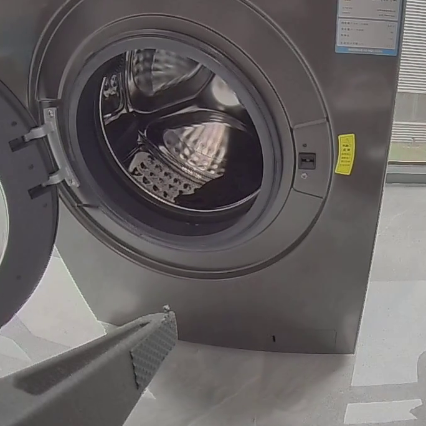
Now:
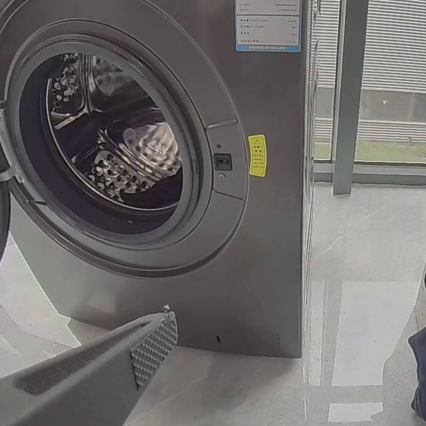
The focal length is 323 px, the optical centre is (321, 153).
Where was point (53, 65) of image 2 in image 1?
[116, 62]
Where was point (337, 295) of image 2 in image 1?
[379, 292]
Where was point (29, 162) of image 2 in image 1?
[84, 163]
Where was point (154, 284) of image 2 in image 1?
[214, 285]
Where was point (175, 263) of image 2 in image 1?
[240, 264]
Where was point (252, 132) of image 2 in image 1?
[342, 132]
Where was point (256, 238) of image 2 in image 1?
[331, 236]
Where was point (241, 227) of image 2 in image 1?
[317, 225]
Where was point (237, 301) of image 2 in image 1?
[300, 300]
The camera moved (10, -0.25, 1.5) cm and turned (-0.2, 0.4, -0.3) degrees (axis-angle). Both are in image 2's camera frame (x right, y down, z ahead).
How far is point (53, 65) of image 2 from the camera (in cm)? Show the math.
In image 1: (116, 62)
Lens distortion: too large to triangulate
Estimated depth: about 37.7 cm
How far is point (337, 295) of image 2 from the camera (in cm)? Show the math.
In image 1: (379, 292)
Lens distortion: too large to triangulate
Estimated depth: about 76.3 cm
